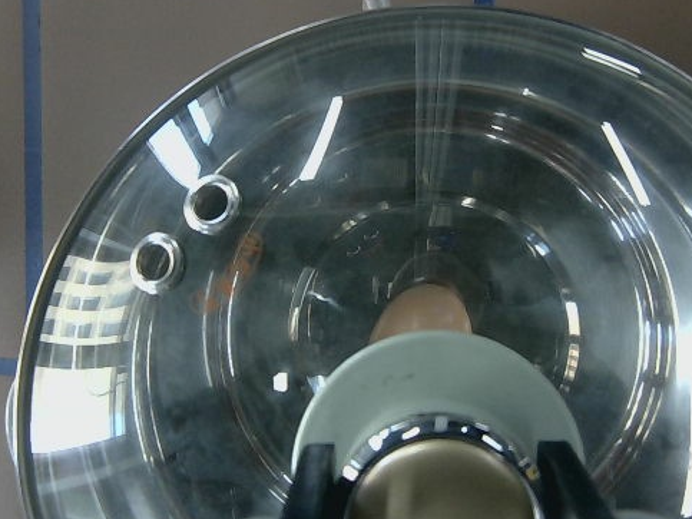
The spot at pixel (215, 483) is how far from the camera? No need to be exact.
around 248 mm

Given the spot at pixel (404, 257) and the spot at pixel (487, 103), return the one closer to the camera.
the spot at pixel (487, 103)

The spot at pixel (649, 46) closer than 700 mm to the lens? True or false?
true

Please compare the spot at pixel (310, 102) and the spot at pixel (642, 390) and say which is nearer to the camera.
the spot at pixel (310, 102)

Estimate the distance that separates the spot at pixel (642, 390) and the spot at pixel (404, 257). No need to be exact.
around 108 mm

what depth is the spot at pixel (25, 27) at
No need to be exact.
around 361 mm

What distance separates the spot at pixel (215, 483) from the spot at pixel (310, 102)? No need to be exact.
around 141 mm

